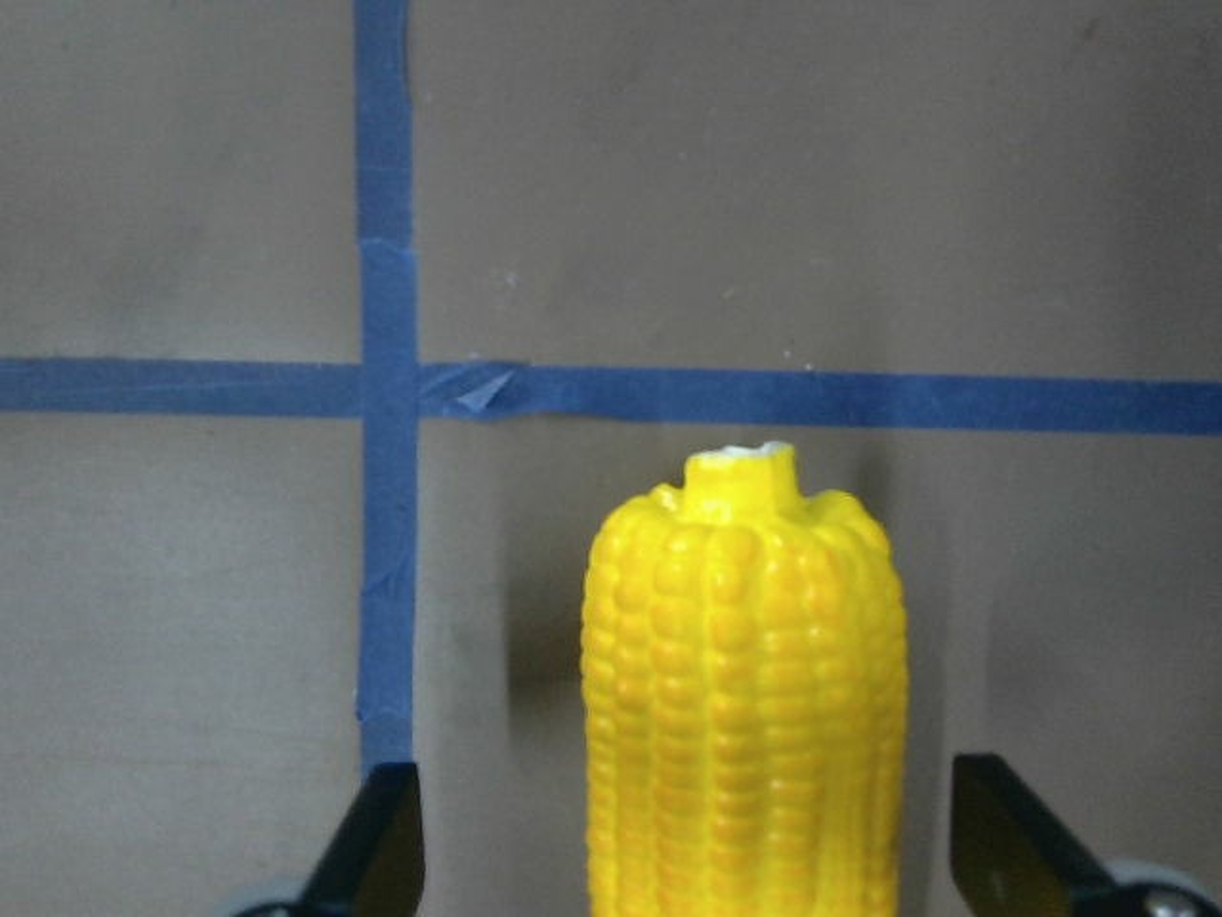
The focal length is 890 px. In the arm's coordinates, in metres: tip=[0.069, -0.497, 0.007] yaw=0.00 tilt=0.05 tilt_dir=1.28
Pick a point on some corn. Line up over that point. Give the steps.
Corn: at (745, 667)
Spot straight below the gripper: (680, 780)
Gap right in the image ≈ 0.006 m
Gap up in the image ≈ 0.031 m
Image right, in the arm's axes = (cos(yaw), sin(yaw)) = (cos(0.00), sin(0.00)) = (1.000, 0.000)
Image up, in the arm's axes = (-sin(yaw), cos(yaw)) = (0.000, 1.000)
Move = gap right · image right + gap up · image up = 0.006 · (1.000, 0.000) + 0.031 · (0.000, 1.000) = (0.006, 0.031) m
Target = tip + move = (0.069, -0.497) + (0.006, 0.031) = (0.075, -0.466) m
Length of the move = √(0.006² + 0.031²) = 0.032 m
Lined up before the move (within 0.02 m)? 0.032 ≥ 0.02, so no
